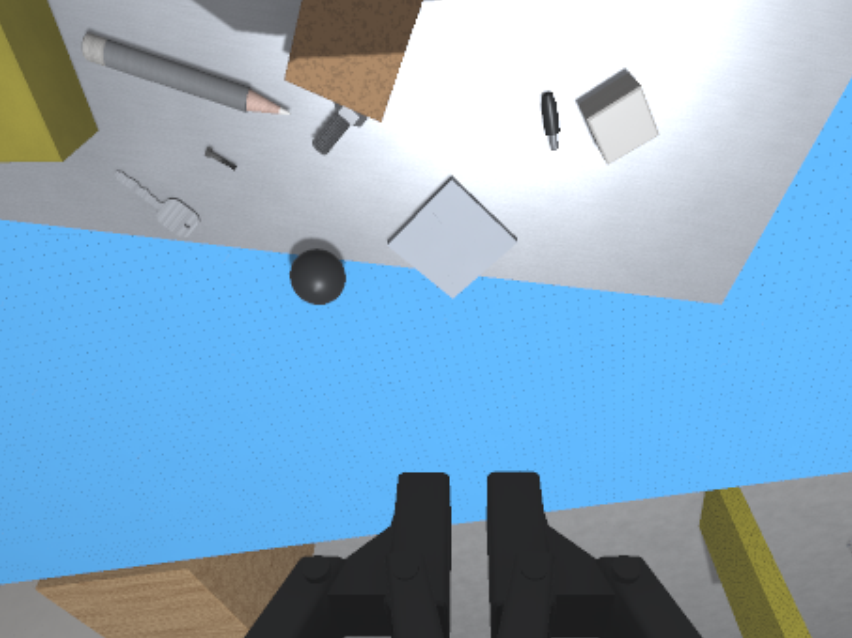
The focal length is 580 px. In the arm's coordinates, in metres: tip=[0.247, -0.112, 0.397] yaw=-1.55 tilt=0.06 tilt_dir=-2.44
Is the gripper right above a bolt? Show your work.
Bolt: at (337, 128)
Where the gripper would land: (444, 71)
Error right in the picture ≈ -0.067 m
Error up in the picture ≈ -0.025 m
Picture right, in the arm's axes = (cos(yaw), sin(yaw)) = (cos(-1.55), sin(-1.55)) = (0.021, -1.000)
Picture up, in the arm's axes = (-sin(yaw), cos(yaw)) = (1.000, 0.021)
Move = error right * picture right + error up * picture up = -0.067 * (0.021, -1.000) + (-0.025) * (1.000, 0.021) = (-0.026, 0.066) m
Target = tip + move = (0.247, -0.112) + (-0.026, 0.066) = (0.221, -0.046) m
Length of the move = sqrt((-0.026)^2 + 0.066^2) = 0.071 m
Lined up (within 0.02 m)? 0.071 >= 0.02, so no
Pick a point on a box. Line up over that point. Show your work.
Box: at (356, 23)
Where the gripper would land: (444, 71)
Error right in the picture ≈ -0.043 m
Error up in the picture ≈ 0.035 m
Picture right, in the arm's axes = (cos(yaw), sin(yaw)) = (cos(-1.55), sin(-1.55)) = (0.021, -1.000)
Picture up, in the arm's axes = (-sin(yaw), cos(yaw)) = (1.000, 0.021)
Move = error right * picture right + error up * picture up = -0.043 * (0.021, -1.000) + 0.035 * (1.000, 0.021) = (0.034, 0.044) m
Target = tip + move = (0.247, -0.112) + (0.034, 0.044) = (0.281, -0.068) m
Length of the move = sqrt(0.034^2 + 0.044^2) = 0.056 m
Lined up before moving (within 0.02 m)? 0.056 >= 0.02, so no
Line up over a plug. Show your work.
Plug: at (550, 119)
Where the gripper would land: (444, 71)
Error right in the picture ≈ 0.064 m
Error up in the picture ≈ -0.026 m
Picture right, in the arm's axes = (cos(yaw), sin(yaw)) = (cos(-1.55), sin(-1.55)) = (0.021, -1.000)
Picture up, in the arm's axes = (-sin(yaw), cos(yaw)) = (1.000, 0.021)
Move = error right * picture right + error up * picture up = 0.064 * (0.021, -1.000) + (-0.026) * (1.000, 0.021) = (-0.025, -0.065) m
Target = tip + move = (0.247, -0.112) + (-0.025, -0.065) = (0.222, -0.177) m
Length of the move = sqrt((-0.025)^2 + (-0.065)^2) = 0.070 m
Lined up before moving (within 0.02 m)? 0.070 >= 0.02, so no
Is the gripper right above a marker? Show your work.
Marker: at (175, 76)
Where the gripper would land: (444, 71)
Error right in the picture ≈ -0.154 m
Error up in the picture ≈ 0.008 m
Picture right, in the arm's axes = (cos(yaw), sin(yaw)) = (cos(-1.55), sin(-1.55)) = (0.021, -1.000)
Picture up, in the arm's axes = (-sin(yaw), cos(yaw)) = (1.000, 0.021)
Move = error right * picture right + error up * picture up = -0.154 * (0.021, -1.000) + 0.008 * (1.000, 0.021) = (0.005, 0.154) m
Target = tip + move = (0.247, -0.112) + (0.005, 0.154) = (0.252, 0.042) m
Length of the move = sqrt(0.005^2 + 0.154^2) = 0.154 m
Lined up (within 0.02 m)? 0.154 >= 0.02, so no
